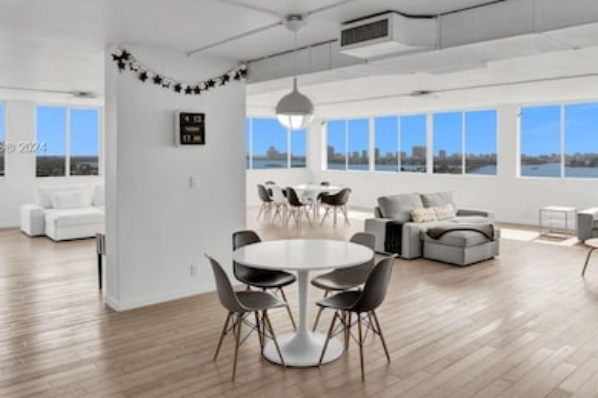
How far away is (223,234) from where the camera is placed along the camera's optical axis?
548 cm

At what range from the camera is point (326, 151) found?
1396 centimetres

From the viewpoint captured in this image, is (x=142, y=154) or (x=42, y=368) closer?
(x=42, y=368)

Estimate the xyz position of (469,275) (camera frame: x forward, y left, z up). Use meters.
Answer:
(5.88, -2.02, -0.90)

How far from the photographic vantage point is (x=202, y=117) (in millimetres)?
5151

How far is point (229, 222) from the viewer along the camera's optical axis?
552 centimetres

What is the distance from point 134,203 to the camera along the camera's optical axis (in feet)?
16.0

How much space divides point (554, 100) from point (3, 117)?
10271mm

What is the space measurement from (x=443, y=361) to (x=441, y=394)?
1.58 ft

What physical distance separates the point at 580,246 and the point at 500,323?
400cm

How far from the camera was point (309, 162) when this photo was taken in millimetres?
14150

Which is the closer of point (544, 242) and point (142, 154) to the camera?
point (142, 154)

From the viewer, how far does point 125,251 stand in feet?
16.0

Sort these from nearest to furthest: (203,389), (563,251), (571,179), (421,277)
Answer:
1. (203,389)
2. (421,277)
3. (563,251)
4. (571,179)

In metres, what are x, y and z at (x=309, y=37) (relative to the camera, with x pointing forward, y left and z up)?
(4.33, -0.10, 1.43)

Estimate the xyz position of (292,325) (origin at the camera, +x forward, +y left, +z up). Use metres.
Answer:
(4.36, 0.04, -1.04)

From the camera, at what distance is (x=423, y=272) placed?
610 cm

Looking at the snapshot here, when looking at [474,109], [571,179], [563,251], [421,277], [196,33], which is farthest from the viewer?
[474,109]

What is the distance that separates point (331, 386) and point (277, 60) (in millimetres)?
3208

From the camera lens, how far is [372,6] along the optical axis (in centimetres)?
332

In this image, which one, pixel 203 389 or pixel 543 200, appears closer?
pixel 203 389

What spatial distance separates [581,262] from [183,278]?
196 inches

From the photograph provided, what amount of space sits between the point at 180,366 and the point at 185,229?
1797 millimetres
